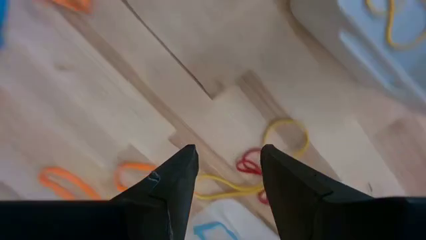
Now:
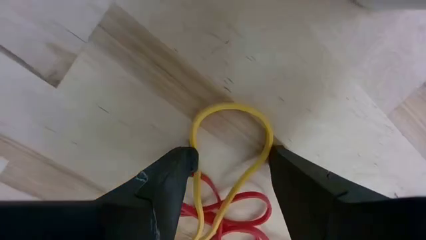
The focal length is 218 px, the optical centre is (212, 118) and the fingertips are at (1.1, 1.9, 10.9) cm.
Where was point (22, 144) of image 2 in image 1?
[187, 124]
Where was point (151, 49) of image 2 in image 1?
[261, 89]
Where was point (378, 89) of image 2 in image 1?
[366, 124]
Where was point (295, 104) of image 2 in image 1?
[323, 124]
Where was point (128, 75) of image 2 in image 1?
[248, 100]
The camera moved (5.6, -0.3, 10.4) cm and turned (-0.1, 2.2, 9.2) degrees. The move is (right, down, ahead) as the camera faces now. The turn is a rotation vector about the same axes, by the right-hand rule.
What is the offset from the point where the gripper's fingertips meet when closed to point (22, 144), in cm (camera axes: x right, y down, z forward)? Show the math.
In image 1: (187, 124)
Lens distortion: small
Without the rotation = (187, 124) rotated by (0.1, -2.2, -9.2) degrees = (180, 128)
Shift in x = 180 - 22 = 158 px
Pixels from centre = 180 - 212 = -32 px
Depth = (focal length * move right - pixels from centre * move ahead) / shift = (218 * 5.6 - (-32) * 10.4) / 158 = (1220.8 - (-332.8)) / 158 = 1553.6 / 158 = 9.8 cm
Right of the camera ~ -8.7 cm
Down from the camera ~ 1.2 cm
From the fingertips = (right, down, depth) - fingertips = (-8.7, 1.2, 9.8) - (1.1, 1.9, 10.9) = (-9.8, -0.7, -1.1) cm
Between the fingers? no
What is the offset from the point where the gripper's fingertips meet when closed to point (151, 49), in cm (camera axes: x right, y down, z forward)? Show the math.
In image 1: (261, 89)
Lens distortion: small
Without the rotation = (261, 89) rotated by (0.1, -2.2, -9.2) degrees = (247, 82)
Shift in x = 247 - 151 = 96 px
Pixels from centre = 247 - 212 = 35 px
Depth = (focal length * move right - pixels from centre * move ahead) / shift = (218 * 5.6 - 35 * 10.4) / 96 = (1220.8 - 364) / 96 = 856.8 / 96 = 8.9 cm
Right of the camera = (x - centre x) * depth / focal length = (151 - 212) * 8.9 / 218 = -2.5 cm
Down from the camera = (y - centre y) * depth / focal length = (49 - 118) * 8.9 / 218 = -2.8 cm
From the fingertips = (right, down, depth) - fingertips = (-2.5, -2.8, 8.9) - (1.1, 1.9, 10.9) = (-3.6, -4.7, -2.0) cm
Between the fingers? no
